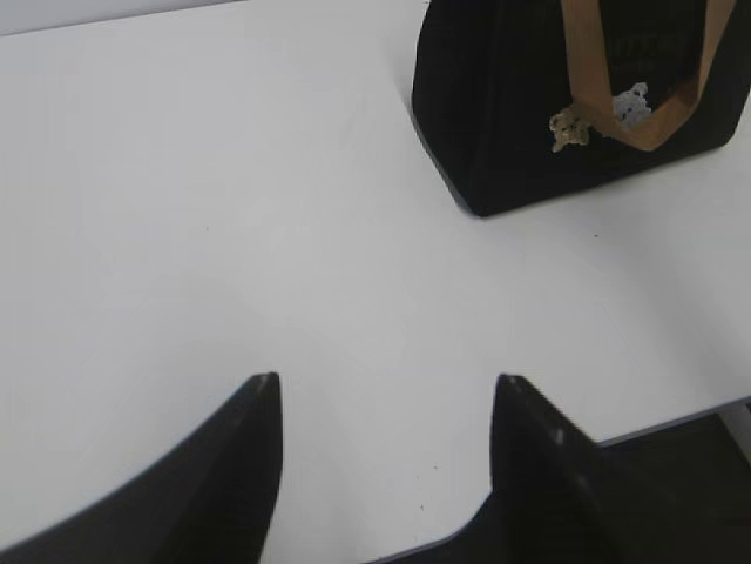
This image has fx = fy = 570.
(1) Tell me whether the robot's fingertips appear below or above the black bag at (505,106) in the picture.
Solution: The robot's fingertips appear below the black bag at (505,106) in the picture.
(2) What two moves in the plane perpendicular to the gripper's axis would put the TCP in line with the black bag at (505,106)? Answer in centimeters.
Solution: Move the gripper 7.5 cm to the right and 3.9 cm up.
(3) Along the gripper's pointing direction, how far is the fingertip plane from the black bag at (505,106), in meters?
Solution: Roughly 0.275 m ahead of the tips.
